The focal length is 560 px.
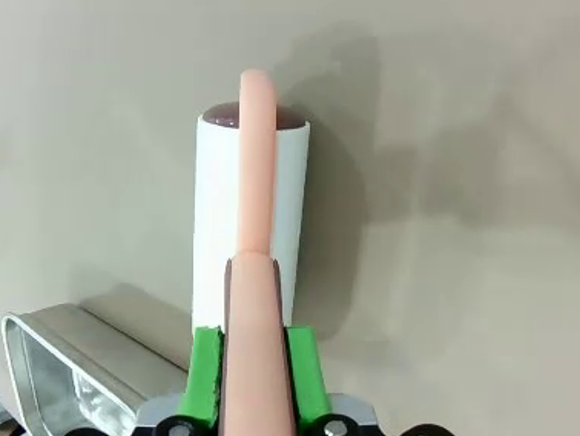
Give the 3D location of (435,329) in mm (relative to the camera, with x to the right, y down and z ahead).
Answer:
(59, 45, 217)

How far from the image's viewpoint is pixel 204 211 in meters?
0.215

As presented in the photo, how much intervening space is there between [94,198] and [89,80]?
7.7cm

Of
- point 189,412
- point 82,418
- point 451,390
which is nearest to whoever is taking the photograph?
point 189,412

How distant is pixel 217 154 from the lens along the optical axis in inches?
7.99

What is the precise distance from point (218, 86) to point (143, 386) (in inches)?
6.65

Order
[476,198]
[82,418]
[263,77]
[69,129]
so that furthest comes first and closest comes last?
[82,418]
[69,129]
[476,198]
[263,77]

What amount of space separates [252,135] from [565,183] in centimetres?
10.7

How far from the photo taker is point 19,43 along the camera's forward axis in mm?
379

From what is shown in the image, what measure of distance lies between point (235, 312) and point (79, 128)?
244 mm

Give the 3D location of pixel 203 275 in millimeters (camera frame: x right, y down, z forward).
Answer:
(-35, 24, 226)

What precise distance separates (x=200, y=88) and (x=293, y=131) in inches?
3.15

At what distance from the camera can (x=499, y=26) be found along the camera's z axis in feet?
0.579

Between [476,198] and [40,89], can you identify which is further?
[40,89]

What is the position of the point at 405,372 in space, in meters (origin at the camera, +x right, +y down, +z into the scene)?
(0.050, 0.066, 0.230)

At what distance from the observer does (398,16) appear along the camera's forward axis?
0.199 meters

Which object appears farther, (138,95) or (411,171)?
(138,95)

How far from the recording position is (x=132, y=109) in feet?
1.006

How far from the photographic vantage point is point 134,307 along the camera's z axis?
349mm

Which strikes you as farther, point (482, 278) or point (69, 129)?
point (69, 129)

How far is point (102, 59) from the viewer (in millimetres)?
316

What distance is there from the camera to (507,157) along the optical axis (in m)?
0.186

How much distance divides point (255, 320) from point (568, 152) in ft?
0.383
